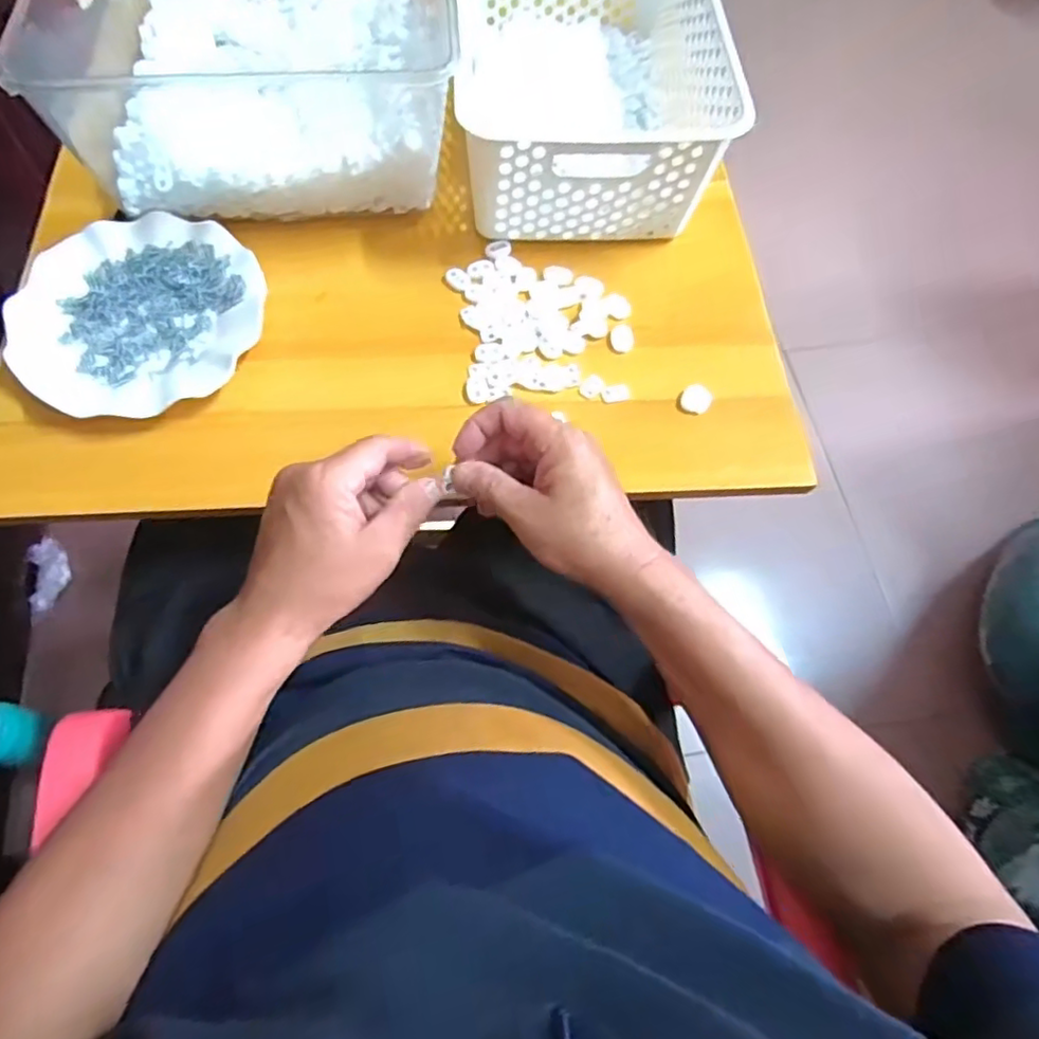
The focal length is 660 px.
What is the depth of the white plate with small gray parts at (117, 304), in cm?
51.1
